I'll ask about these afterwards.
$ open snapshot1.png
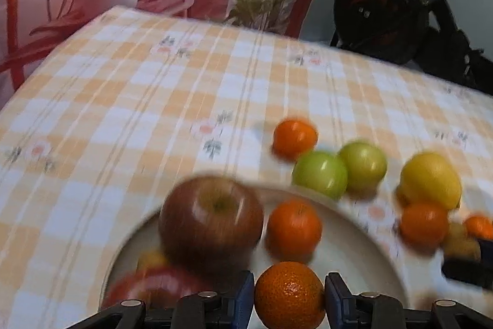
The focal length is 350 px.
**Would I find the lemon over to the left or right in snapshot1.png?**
right

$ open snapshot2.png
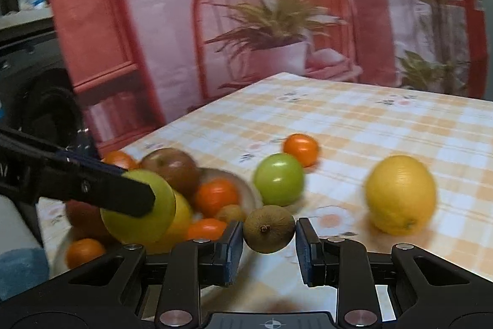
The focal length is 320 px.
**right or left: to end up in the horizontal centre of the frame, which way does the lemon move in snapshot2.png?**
left

